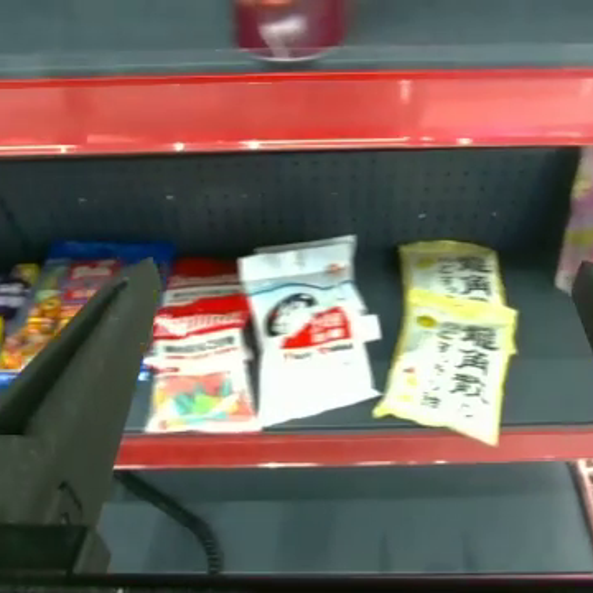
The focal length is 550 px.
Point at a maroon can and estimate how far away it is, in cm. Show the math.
Location: (289, 30)
Edge pixels: (236, 31), (343, 31)
Size in pixels = 343 - 236 = 107 px
Real size ≈ 5.8 cm
Depth = focal length · real size / size in pixels = 550 · 5.8 / 107 = 29.8 cm
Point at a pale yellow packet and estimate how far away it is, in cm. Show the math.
Location: (453, 351)
Edge pixels: (396, 350), (505, 376)
Size in pixels = √((505 - 396)² + (376 - 350)²) = 112 px
Real size ≈ 12.7 cm
Depth = focal length · real size / size in pixels = 550 · 12.7 / 112 = 62.4 cm
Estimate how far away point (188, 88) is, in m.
0.291
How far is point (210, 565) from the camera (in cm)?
87.6
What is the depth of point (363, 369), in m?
0.632
